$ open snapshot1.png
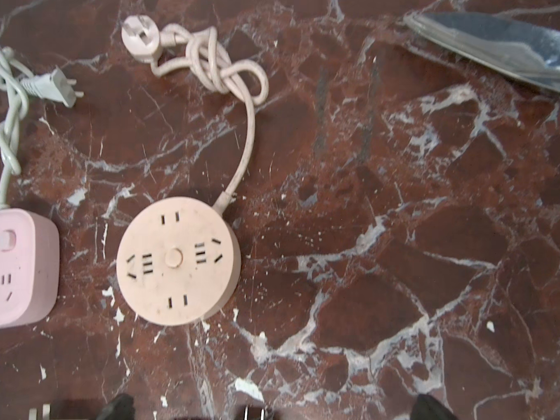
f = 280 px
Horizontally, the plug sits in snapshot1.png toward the left.
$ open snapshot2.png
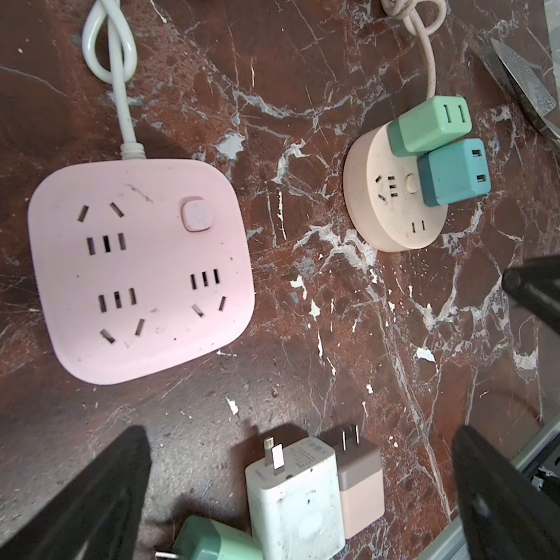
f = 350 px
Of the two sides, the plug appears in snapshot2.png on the right.
